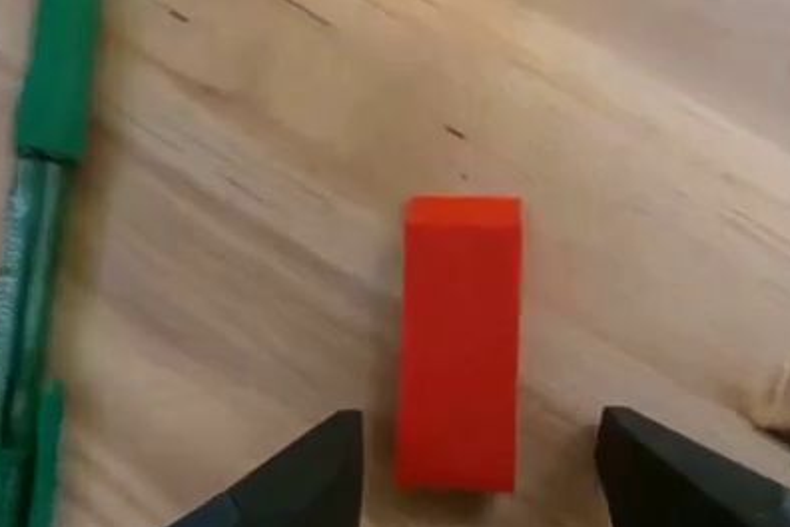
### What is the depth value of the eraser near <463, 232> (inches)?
approx. 4.2 inches

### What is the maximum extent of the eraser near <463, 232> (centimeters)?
approx. 4.9 centimeters

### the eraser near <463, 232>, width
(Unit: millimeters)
approx. 19 millimeters

